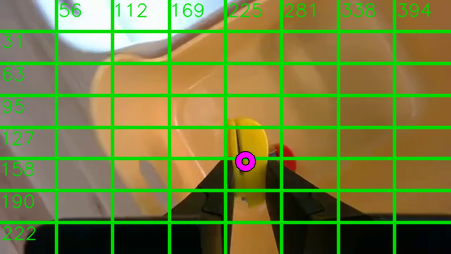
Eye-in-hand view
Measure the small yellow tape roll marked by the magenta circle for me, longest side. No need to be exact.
about 4cm
